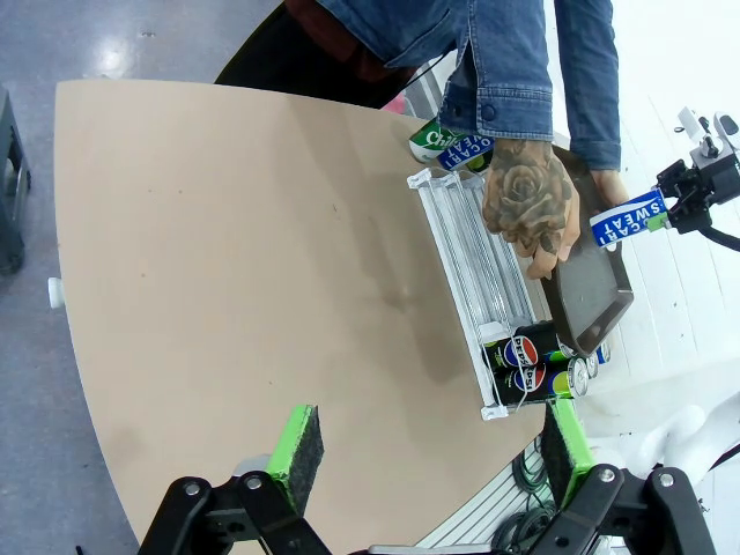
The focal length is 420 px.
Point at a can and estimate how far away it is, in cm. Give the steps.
Pixel: (430, 141)
Edges: (424, 126), (443, 151)
Span in the image = √((443 − 424)² + (151 − 126)²) = 31 px
Actual span ≈ 4.8 cm
Depth = focal length × actual span ÷ span in the image = 420 × 4.8 ÷ 31 = 65.0 cm
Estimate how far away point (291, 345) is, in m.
0.418
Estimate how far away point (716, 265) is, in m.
1.451
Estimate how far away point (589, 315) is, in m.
0.584
